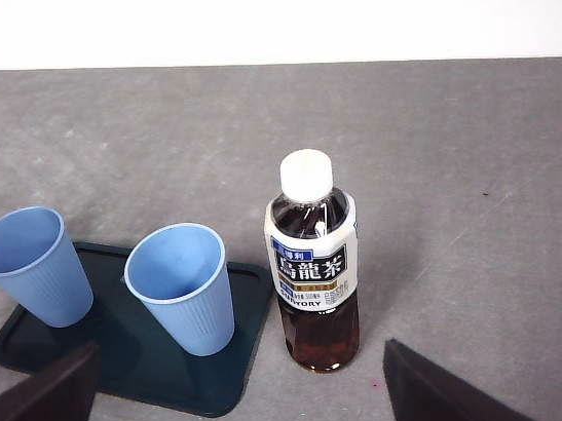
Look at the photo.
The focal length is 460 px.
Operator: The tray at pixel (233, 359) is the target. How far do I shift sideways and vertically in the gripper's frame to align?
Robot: Left: 0.7 centimetres, down: 17.6 centimetres.
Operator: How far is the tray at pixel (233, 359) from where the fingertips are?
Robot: 30.4 centimetres.
